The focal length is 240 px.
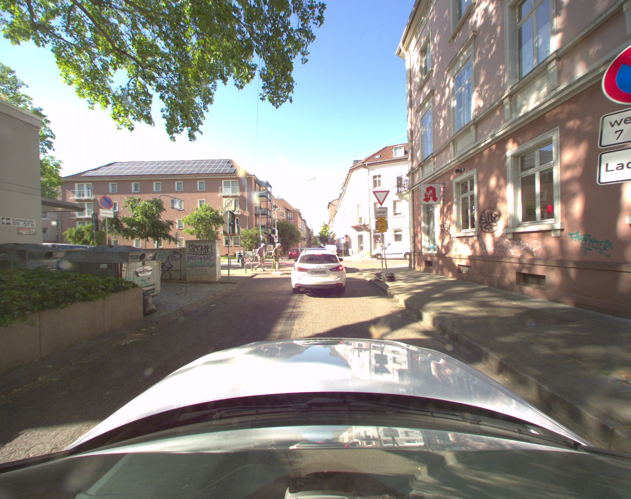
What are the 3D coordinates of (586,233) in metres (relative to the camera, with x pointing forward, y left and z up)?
(4.44, -5.01, 0.26)

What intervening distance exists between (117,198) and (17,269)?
130 feet

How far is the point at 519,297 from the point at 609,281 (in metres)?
1.54

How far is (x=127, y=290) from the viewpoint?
5.03 m

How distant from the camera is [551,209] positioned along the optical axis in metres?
5.15

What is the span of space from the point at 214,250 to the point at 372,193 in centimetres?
788

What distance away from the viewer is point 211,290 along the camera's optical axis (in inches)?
349

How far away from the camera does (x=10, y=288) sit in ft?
11.8

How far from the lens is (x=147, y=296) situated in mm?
5688

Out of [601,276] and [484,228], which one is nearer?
[601,276]

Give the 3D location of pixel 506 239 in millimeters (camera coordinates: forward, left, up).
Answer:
(6382, -5059, 223)

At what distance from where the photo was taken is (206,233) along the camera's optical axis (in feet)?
89.9

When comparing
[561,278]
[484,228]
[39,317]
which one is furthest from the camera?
[484,228]

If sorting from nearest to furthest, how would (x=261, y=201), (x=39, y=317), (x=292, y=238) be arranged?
(x=39, y=317), (x=261, y=201), (x=292, y=238)

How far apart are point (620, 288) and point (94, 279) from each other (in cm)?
934

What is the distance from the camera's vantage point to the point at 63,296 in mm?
3797

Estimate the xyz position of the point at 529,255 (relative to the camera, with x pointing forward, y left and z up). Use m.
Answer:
(5.69, -5.05, -0.17)

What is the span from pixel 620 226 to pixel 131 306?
9330mm

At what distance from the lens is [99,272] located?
18.0ft

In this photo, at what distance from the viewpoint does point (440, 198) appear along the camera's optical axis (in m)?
9.60

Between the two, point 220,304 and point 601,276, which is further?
point 220,304

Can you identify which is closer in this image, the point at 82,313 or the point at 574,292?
the point at 82,313

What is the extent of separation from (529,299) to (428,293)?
2096 mm
